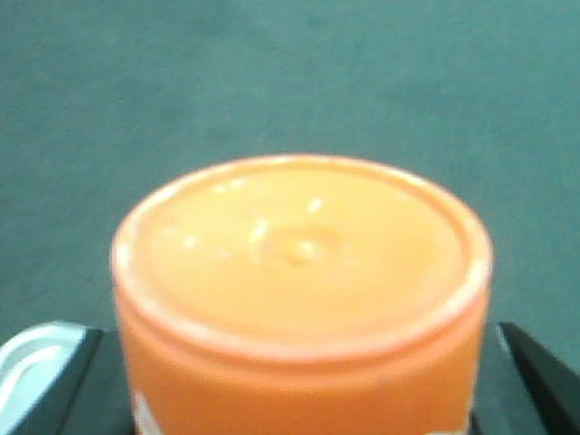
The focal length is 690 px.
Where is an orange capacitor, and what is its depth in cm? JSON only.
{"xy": [301, 294], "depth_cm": 7.4}
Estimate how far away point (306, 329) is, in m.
0.07
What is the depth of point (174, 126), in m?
0.37
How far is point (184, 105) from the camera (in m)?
0.38
